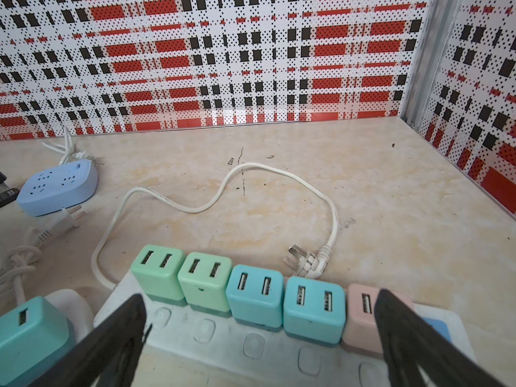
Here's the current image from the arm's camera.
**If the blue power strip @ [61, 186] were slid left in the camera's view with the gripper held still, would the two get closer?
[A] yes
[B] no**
[B] no

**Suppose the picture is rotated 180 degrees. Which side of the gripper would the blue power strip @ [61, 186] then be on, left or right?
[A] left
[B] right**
[B] right

